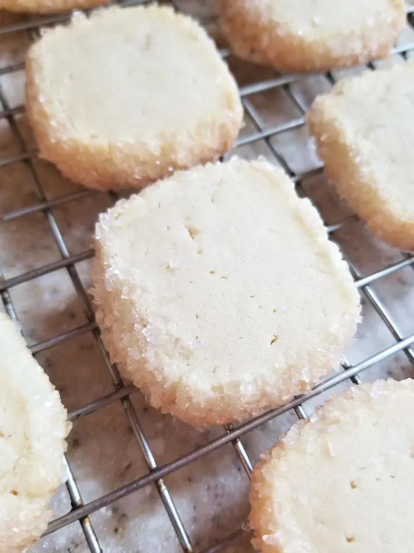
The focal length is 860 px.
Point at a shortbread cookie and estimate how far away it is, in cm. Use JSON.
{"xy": [220, 291], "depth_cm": 14.7}
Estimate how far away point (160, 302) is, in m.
0.144
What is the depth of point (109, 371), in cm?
15.3
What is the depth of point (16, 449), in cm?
13.2
